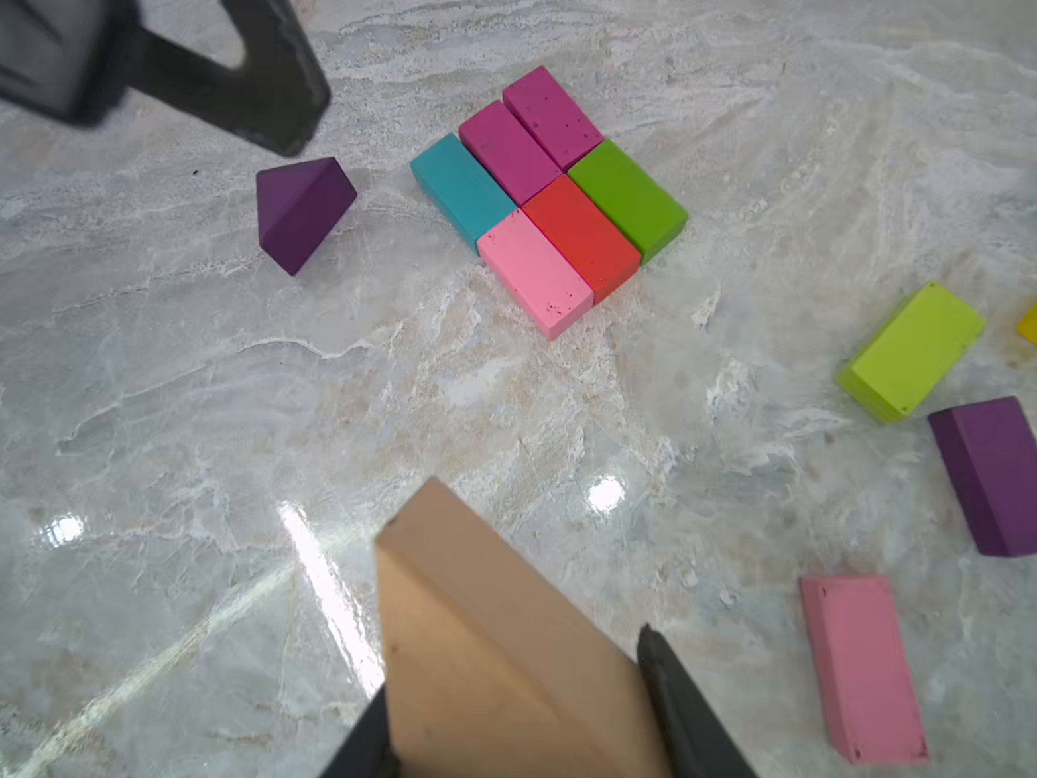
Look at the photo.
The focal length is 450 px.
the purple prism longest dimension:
5.5 cm
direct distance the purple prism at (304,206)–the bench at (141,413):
13.1 cm
